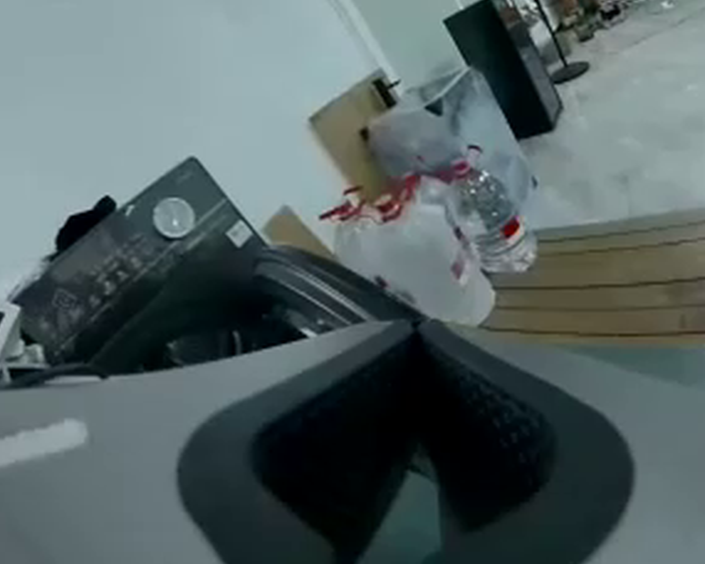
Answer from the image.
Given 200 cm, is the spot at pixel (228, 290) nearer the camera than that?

yes

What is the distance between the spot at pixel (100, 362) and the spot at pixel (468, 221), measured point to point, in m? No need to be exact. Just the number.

1.12

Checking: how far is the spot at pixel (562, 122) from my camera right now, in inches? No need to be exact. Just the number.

86

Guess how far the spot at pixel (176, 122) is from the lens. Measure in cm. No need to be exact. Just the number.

129

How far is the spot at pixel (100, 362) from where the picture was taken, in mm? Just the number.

539

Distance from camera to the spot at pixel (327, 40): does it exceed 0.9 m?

yes

